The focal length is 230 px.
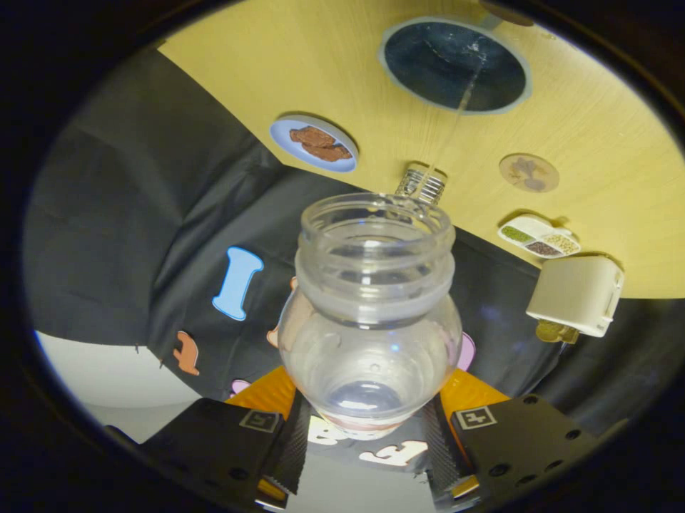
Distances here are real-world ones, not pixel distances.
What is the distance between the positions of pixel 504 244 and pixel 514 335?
15.64 inches

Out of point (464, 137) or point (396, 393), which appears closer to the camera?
point (396, 393)

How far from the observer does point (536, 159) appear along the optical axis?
0.189 meters

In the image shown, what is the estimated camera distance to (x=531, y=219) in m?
0.299

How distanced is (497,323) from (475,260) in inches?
10.20

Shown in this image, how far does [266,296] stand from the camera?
0.787 meters

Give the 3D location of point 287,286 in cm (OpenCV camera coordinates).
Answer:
(-18.8, 11.5, 76.9)

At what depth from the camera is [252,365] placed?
792 millimetres

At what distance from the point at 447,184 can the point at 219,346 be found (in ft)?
3.437

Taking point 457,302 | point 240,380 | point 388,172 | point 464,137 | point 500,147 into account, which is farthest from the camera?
point 240,380

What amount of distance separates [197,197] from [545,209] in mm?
1137

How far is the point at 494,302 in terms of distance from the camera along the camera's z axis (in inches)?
24.83

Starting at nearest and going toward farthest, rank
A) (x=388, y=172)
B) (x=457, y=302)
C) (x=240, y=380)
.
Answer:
(x=388, y=172) < (x=457, y=302) < (x=240, y=380)

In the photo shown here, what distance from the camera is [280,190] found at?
78.8cm

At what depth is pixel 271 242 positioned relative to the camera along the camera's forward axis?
789 mm

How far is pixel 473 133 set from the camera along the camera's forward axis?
22.6cm

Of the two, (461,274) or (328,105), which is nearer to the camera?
(328,105)

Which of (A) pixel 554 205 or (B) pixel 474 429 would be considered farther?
(A) pixel 554 205

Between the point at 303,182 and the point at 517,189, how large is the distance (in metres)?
0.665

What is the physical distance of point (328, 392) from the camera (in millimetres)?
75

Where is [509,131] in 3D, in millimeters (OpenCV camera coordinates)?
(184, -172, 180)

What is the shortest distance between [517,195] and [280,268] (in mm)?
713

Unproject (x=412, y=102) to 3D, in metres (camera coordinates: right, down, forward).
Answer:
(0.082, -0.230, 0.229)
